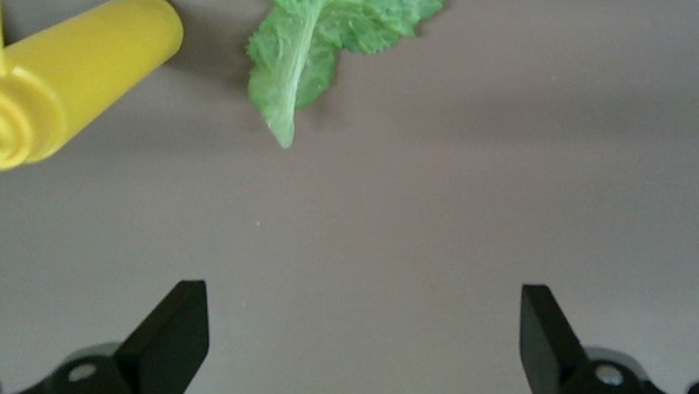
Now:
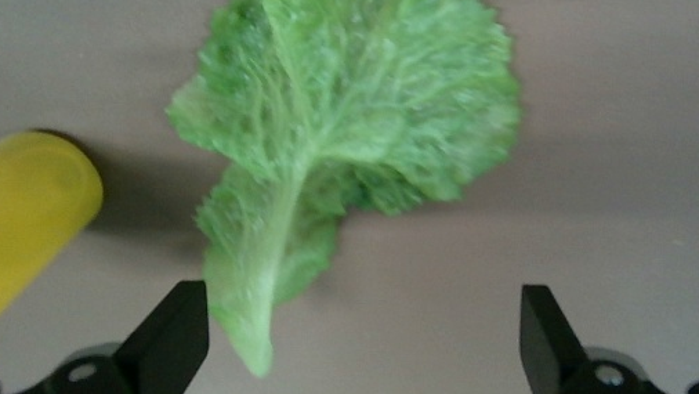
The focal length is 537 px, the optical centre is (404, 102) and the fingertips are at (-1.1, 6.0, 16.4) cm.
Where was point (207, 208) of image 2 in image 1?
[256, 37]
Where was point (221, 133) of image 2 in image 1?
out of view
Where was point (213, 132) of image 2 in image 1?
out of view
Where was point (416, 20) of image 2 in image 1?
out of view
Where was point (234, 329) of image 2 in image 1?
[270, 115]
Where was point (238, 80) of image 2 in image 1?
out of view
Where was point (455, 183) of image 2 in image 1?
[409, 22]
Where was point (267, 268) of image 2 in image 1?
[293, 72]
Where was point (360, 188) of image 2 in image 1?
[350, 34]
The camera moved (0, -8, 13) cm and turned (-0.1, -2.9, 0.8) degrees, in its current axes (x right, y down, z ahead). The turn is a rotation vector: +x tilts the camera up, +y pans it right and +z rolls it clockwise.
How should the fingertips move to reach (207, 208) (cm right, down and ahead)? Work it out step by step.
Match in image 1: (256, 37)
Lens distortion: small
Without the rotation = (256, 37) rotated by (0.1, 2.9, -0.8) degrees = (284, 39)
Shift in y = 39 - 208 = -169 px
Pixels from centre = 39 - 102 = -63 px
Depth = (focal length × move down - pixels from centre × move ahead) / shift = (537 × (-8) - (-63) × 13) / (-169) = (-4296 - (-819)) / (-169) = -3477 / (-169) = 20.6 cm
Right of the camera = (x - centre x) × depth / focal length = (207 - 404) × 20.6 / 537 = -7.6 cm
Down from the camera = (y - centre y) × depth / focal length = (208 - 102) × 20.6 / 537 = 4.1 cm
Offset = (right, down, depth) - fingertips = (-7.6, 4.1, 20.6) - (-1.1, 6.0, 16.4) = (-6.5, -1.9, 4.2) cm
Between the fingers? no
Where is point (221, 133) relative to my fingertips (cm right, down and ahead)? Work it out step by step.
Match in image 1: out of view, so can't triangulate
Depth by eye ≈ 19.5 cm
Right of the camera = (x - centre x) × depth / focal length = (221 - 404) × 19.5 / 537 = -6.6 cm
Down from the camera = (y - centre y) × depth / focal length = (133 - 102) × 19.5 / 537 = 1.1 cm
Offset = (right, down, depth) - fingertips = (-6.6, 1.1, 19.5) - (-1.1, 6.0, 16.4) = (-5.5, -4.9, 3.1) cm
Between the fingers? no
